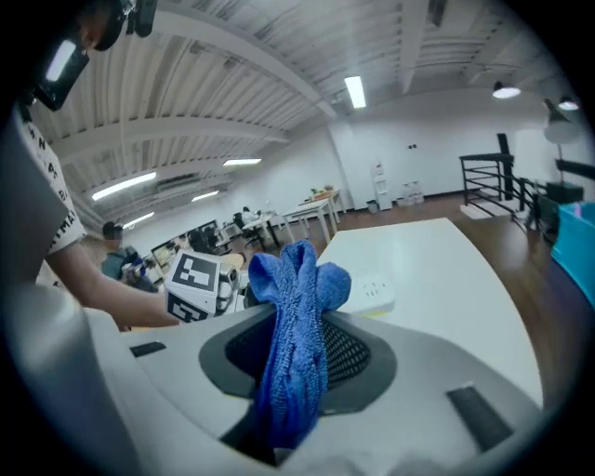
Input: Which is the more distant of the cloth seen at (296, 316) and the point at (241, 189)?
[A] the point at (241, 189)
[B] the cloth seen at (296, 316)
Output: [A] the point at (241, 189)
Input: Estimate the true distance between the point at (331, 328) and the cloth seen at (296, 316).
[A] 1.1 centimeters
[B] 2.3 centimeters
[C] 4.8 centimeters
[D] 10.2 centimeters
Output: [B] 2.3 centimeters
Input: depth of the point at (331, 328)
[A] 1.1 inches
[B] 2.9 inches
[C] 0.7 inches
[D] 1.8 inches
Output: [B] 2.9 inches
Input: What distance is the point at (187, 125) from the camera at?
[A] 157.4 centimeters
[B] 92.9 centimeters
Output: [A] 157.4 centimeters
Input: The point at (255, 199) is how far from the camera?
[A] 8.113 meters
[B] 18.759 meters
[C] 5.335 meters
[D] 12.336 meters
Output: [C] 5.335 meters
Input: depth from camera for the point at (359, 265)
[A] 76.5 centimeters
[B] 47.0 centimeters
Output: [B] 47.0 centimeters
